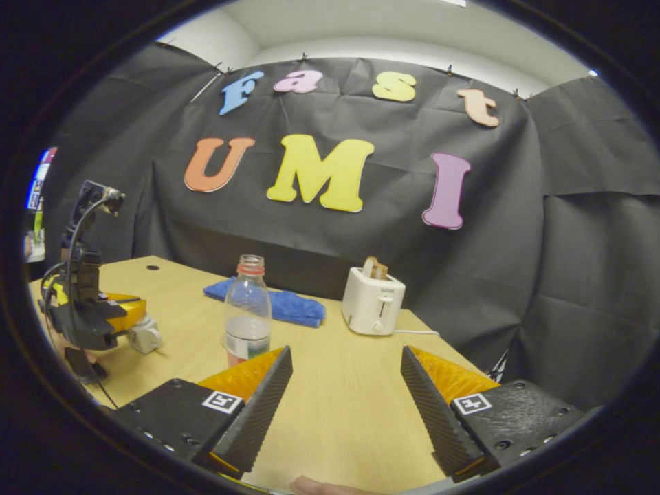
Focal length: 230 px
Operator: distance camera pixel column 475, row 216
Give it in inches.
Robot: Approx. 27.5in.
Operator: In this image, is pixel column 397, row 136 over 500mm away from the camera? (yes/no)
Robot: Yes.
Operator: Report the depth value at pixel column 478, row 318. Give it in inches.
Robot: Approx. 26.3in.
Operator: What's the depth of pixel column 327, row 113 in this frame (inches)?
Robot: Approx. 31.5in.
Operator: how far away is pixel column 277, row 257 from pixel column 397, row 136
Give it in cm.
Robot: Approx. 70.0cm.
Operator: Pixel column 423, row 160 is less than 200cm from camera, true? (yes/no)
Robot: Yes.
